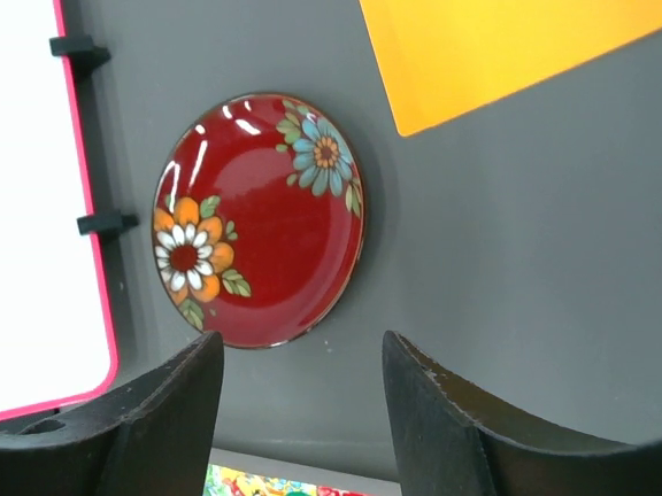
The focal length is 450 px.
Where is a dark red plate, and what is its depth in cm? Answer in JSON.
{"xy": [259, 222], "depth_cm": 28.6}
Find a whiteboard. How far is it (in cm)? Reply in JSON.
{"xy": [15, 207], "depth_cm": 32.3}
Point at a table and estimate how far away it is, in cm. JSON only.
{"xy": [498, 288], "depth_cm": 23.1}
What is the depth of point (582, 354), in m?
0.214
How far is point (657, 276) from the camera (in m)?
0.201
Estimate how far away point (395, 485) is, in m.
0.249
